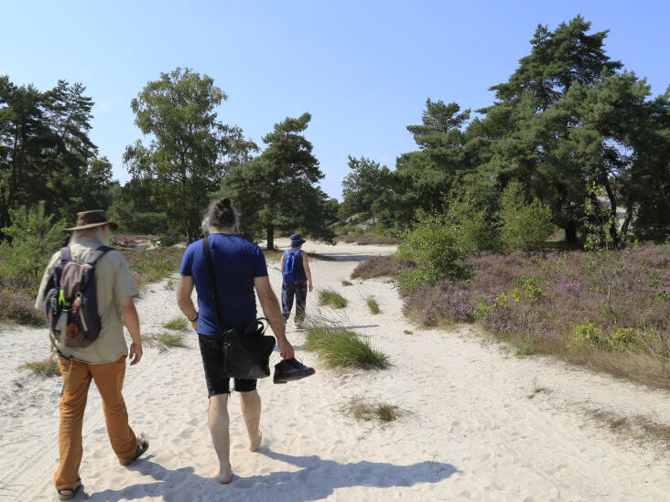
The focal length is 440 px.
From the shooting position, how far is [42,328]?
882 cm

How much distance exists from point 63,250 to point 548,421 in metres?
4.67

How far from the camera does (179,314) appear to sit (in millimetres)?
11718

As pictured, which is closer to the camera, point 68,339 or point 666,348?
point 68,339

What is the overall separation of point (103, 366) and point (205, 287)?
0.91 m

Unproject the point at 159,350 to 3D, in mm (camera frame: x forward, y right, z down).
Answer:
(7947, -3157, 1785)

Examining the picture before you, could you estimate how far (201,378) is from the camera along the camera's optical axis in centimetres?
644

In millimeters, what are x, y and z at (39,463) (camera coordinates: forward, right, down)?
(3795, -2536, 1818)

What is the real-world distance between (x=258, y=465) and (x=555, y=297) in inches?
306

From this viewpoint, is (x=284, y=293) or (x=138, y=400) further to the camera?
(x=284, y=293)

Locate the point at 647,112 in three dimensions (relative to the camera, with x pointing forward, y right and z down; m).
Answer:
(24.21, 16.77, -7.45)

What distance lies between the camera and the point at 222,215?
11.2 feet

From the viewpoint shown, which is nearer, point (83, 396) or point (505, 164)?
point (83, 396)

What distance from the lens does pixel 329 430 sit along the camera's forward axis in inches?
180

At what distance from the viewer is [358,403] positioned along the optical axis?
5.16 metres

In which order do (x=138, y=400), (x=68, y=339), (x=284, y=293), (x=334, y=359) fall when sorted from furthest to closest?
(x=284, y=293)
(x=334, y=359)
(x=138, y=400)
(x=68, y=339)

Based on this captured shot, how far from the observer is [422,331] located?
959 centimetres

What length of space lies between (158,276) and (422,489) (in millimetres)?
16073

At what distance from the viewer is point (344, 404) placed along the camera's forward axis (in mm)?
5222

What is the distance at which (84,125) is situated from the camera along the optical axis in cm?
3371

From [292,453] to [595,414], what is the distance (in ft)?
9.81

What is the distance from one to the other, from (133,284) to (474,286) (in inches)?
404

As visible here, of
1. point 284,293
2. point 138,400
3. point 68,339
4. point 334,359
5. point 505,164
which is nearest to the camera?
point 68,339
